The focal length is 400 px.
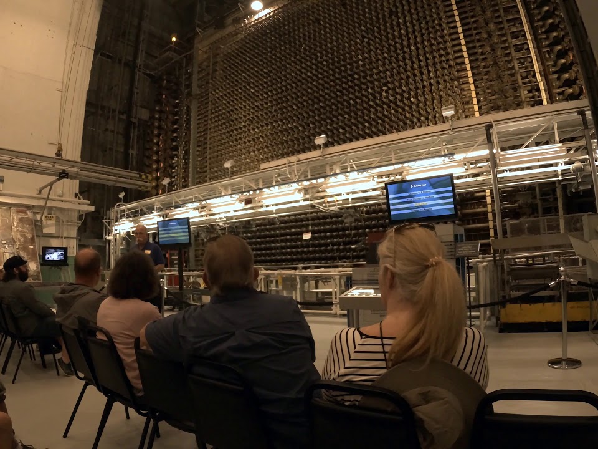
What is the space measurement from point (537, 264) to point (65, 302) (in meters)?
4.74

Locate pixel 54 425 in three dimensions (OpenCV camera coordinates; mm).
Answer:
(-1566, 1287, 2580)

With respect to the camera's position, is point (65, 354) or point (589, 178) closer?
point (65, 354)

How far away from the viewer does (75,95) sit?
1212 centimetres

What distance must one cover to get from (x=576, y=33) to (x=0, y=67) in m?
13.0

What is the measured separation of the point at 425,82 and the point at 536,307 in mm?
5092

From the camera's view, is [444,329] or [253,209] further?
[253,209]

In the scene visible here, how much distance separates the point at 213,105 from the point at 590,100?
9.73 metres

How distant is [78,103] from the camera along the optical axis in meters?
12.2

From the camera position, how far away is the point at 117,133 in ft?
46.1

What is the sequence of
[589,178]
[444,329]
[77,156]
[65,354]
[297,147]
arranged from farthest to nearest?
[77,156], [297,147], [589,178], [65,354], [444,329]

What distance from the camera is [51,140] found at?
11.7 metres

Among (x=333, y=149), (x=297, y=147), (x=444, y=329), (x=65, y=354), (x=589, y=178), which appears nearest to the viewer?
(x=444, y=329)

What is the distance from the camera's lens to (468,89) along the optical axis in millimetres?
7535

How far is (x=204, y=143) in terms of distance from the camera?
489 inches

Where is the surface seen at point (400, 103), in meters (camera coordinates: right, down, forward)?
(2.10, -2.50, 8.37)

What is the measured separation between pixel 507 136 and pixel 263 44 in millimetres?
7452

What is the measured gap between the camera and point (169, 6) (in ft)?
48.5

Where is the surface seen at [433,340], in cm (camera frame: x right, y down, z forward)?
(32, 28, 96)

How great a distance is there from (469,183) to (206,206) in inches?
215

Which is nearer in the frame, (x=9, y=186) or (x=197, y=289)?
(x=197, y=289)

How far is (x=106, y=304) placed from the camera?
2.19 meters

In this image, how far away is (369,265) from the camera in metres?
3.82
